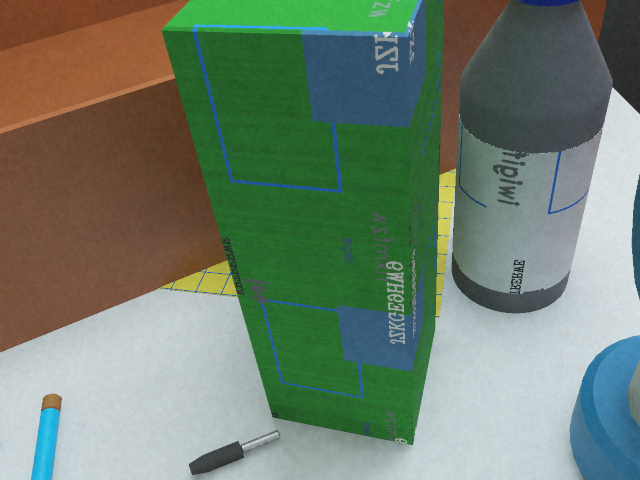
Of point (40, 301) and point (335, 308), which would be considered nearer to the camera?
point (335, 308)

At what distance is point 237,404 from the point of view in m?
0.305

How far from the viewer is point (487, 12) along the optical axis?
13.97 inches

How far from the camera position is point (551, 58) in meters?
0.243

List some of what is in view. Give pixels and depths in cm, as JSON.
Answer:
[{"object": "plug", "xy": [229, 453], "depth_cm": 27.9}]

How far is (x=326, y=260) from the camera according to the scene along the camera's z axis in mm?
213

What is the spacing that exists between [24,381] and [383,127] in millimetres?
252

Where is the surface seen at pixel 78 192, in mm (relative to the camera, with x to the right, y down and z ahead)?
(-117, -23, 310)

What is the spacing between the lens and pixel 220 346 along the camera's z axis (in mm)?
332

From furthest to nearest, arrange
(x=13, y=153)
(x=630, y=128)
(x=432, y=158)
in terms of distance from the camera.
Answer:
1. (x=630, y=128)
2. (x=13, y=153)
3. (x=432, y=158)

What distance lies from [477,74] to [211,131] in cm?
12.7

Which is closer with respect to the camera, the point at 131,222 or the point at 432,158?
the point at 432,158

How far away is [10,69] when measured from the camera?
0.592 meters

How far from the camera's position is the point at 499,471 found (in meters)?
0.268

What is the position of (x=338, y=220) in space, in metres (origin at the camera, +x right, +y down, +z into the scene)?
(0.006, -0.006, 0.199)

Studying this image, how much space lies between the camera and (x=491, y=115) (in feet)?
0.848

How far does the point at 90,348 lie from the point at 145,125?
4.87 inches

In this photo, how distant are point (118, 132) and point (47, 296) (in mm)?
101
